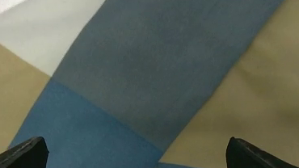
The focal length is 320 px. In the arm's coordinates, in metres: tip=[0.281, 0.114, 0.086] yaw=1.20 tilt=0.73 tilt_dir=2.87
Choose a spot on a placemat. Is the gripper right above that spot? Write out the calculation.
Placemat: at (242, 69)
Going straight down, the gripper lands at: (147, 114)
Gap right in the picture: about 0.066 m
Gap up in the picture: about 0.032 m
Picture right, in the arm's axes = (cos(yaw), sin(yaw)) = (cos(1.20), sin(1.20)) = (0.362, 0.932)
Picture up, in the arm's axes = (-sin(yaw), cos(yaw)) = (-0.932, 0.362)
Move = gap right * picture right + gap up * picture up = 0.066 * (0.362, 0.932) + 0.032 * (-0.932, 0.362) = (-0.006, 0.073) m
Goal = tip + move = (0.281, 0.114) + (-0.006, 0.073) = (0.275, 0.187) m
Distance to move = sqrt((-0.006)^2 + 0.073^2) = 0.073 m
Lined up (within 0.02 m)? 0.073 >= 0.02, so no
